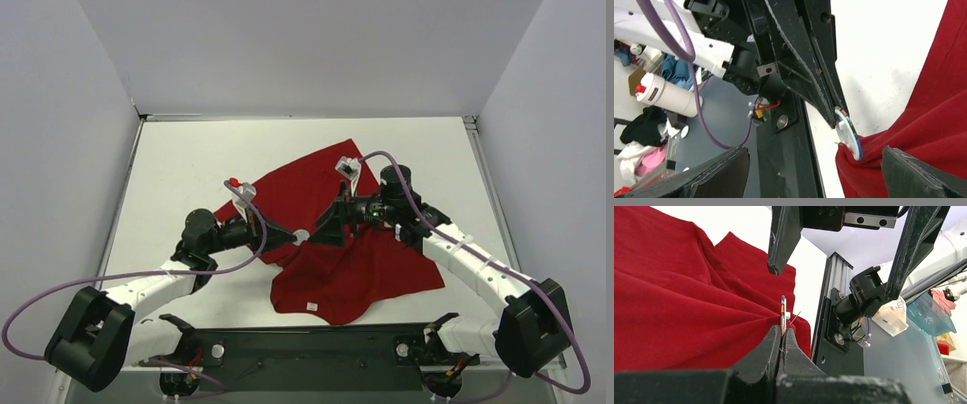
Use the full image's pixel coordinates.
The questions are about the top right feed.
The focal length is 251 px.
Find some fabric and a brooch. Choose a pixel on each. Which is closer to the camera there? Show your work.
Fabric: at (944, 120), depth ≈ 31.4 cm
Brooch: at (847, 136), depth ≈ 17.5 cm
Comparison: 17.5 < 31.4
Answer: brooch
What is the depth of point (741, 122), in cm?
62.1
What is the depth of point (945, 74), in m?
0.346
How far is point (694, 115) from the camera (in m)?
0.781
